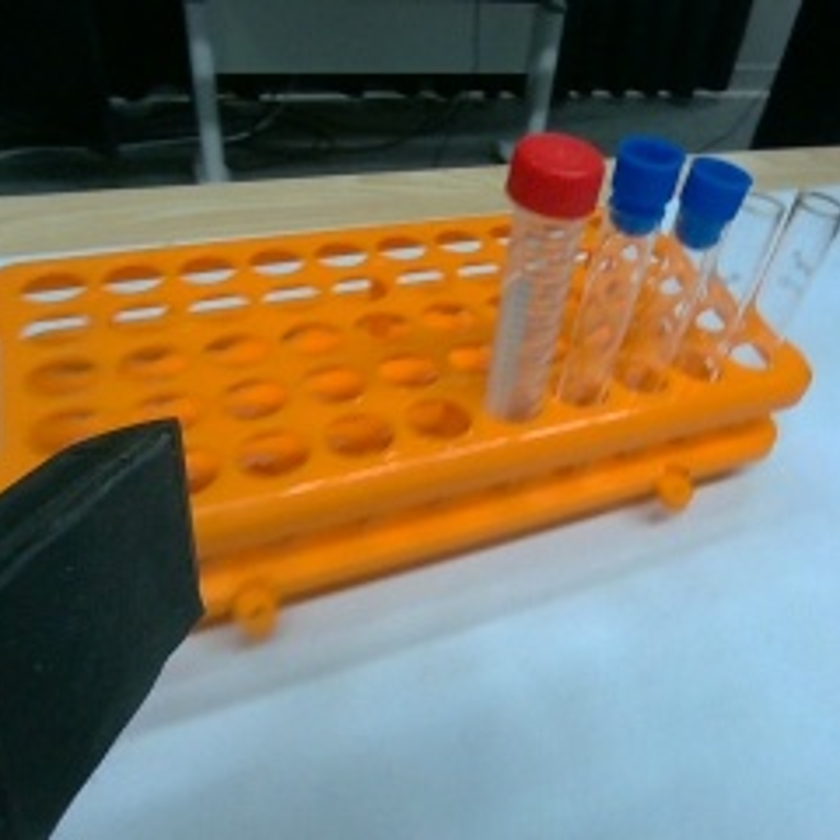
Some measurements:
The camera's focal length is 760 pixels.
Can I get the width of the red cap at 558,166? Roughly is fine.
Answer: 2cm
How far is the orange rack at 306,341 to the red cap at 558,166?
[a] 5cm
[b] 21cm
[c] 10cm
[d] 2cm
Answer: c
